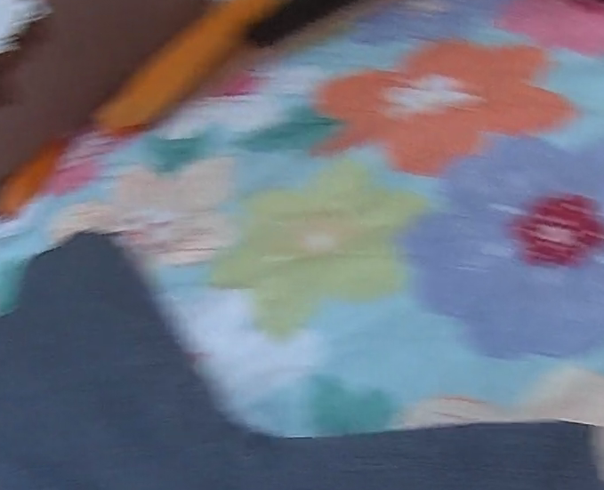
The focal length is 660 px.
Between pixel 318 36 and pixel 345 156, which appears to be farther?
pixel 318 36

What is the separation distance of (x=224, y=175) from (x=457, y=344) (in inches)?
9.48

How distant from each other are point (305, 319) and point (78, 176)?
30.3 centimetres

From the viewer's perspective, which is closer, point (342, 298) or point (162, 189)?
point (342, 298)

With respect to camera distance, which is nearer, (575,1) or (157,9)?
(575,1)

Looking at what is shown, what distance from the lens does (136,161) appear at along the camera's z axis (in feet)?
1.739

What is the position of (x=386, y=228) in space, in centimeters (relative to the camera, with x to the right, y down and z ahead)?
(4.6, -0.9, 36.3)

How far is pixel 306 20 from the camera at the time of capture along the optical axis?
1.922 feet

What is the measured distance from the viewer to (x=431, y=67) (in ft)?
1.544

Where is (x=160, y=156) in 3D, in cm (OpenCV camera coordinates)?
(-11.2, -7.4, 52.5)

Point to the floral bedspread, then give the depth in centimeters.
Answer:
(525, 226), 32.4 centimeters

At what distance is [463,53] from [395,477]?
346 mm

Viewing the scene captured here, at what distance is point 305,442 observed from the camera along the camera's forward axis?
24.8 centimetres

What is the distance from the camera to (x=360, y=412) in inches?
11.09

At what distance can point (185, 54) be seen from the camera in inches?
21.08

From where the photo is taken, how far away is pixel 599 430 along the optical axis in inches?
8.97

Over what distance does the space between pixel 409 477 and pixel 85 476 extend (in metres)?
0.171

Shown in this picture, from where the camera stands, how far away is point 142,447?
297mm
